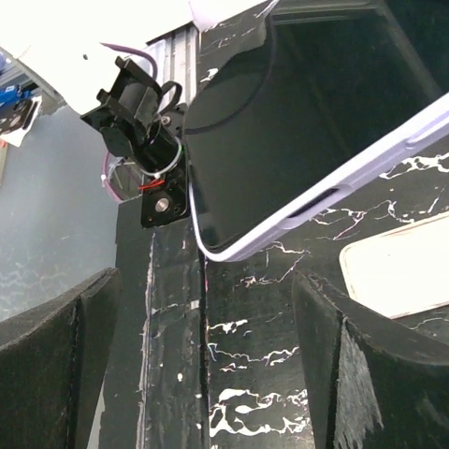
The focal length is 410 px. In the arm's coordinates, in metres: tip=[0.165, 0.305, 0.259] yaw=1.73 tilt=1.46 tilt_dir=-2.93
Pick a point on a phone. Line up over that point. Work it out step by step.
Phone: pixel (315, 121)
Going straight down, the gripper lands at: (340, 392)
Gap right in the image ≈ 0.053 m (measured parallel to the ground, though from here the point appears left of the landing spot)
Gap up in the image ≈ 0.023 m
Image right, in the arm's axes = (cos(yaw), sin(yaw)) = (cos(1.73), sin(1.73)) = (-0.159, 0.987)
Image up, in the arm's axes = (-sin(yaw), cos(yaw)) = (-0.987, -0.159)
Move = gap right · image right + gap up · image up = 0.053 · (-0.159, 0.987) + 0.023 · (-0.987, -0.159) = (-0.031, 0.049) m
Target = tip + move = (0.165, 0.305) + (-0.031, 0.049) = (0.134, 0.354) m
Distance to move = √((-0.031)² + 0.049²) = 0.058 m
Lined up before the move (within 0.02 m)? 0.058 ≥ 0.02, so no
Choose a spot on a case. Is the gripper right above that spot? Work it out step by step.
Case: pixel (446, 257)
Going straight down, the gripper lands at: (340, 392)
Gap right in the image ≈ 0.107 m
Gap up in the image ≈ 0.096 m
Image right, in the arm's axes = (cos(yaw), sin(yaw)) = (cos(1.73), sin(1.73)) = (-0.159, 0.987)
Image up, in the arm's axes = (-sin(yaw), cos(yaw)) = (-0.987, -0.159)
Move = gap right · image right + gap up · image up = 0.107 · (-0.159, 0.987) + 0.096 · (-0.987, -0.159) = (-0.112, 0.090) m
Target = tip + move = (0.165, 0.305) + (-0.112, 0.090) = (0.053, 0.395) m
Distance to move = √((-0.112)² + 0.090²) = 0.144 m
Lined up (within 0.02 m)? 0.144 ≥ 0.02, so no
